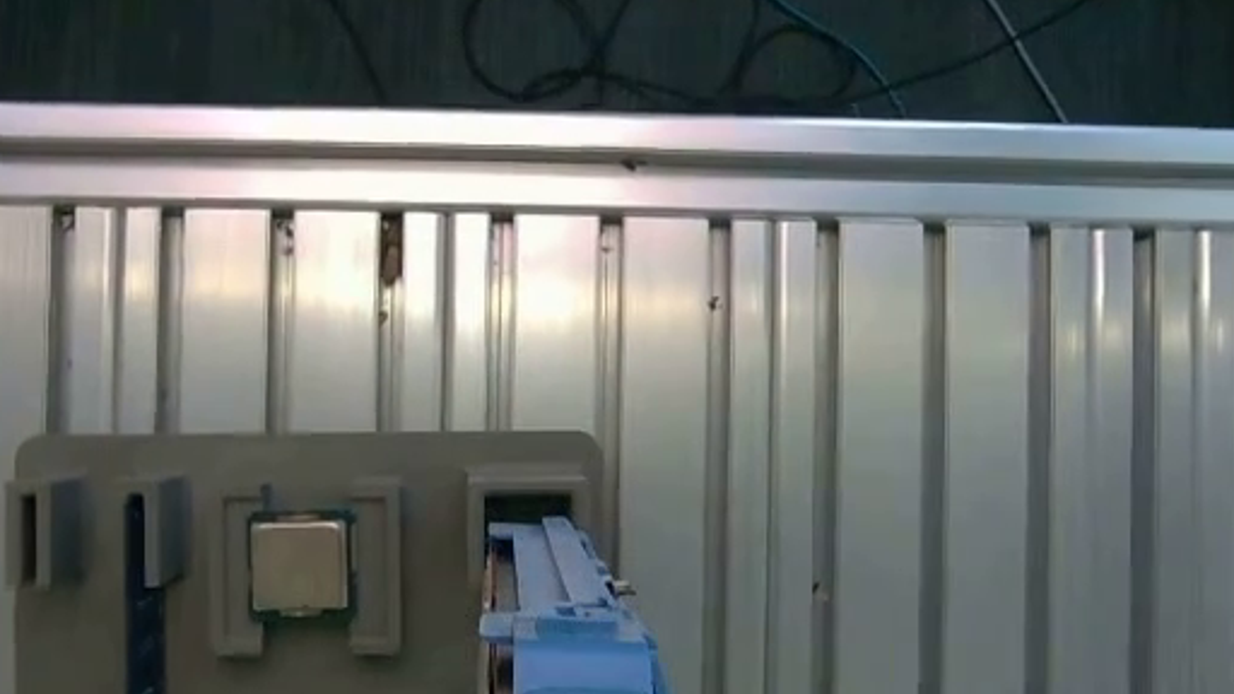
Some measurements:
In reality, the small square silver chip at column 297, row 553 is 3.3cm wide.
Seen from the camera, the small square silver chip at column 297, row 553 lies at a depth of 32.3cm.
